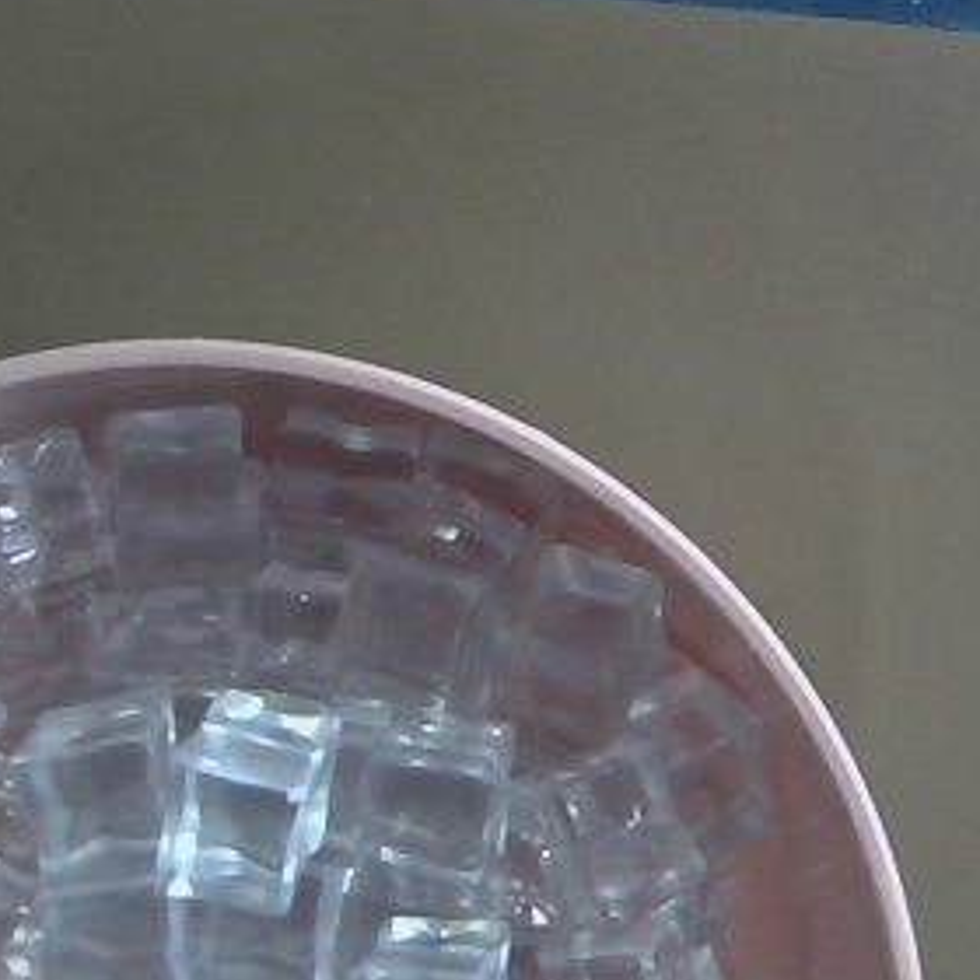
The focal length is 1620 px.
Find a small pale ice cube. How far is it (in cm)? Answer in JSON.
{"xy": [96, 761], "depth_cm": 26.6}
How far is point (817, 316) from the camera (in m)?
0.31
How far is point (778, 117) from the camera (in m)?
0.31
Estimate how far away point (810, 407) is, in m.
0.31
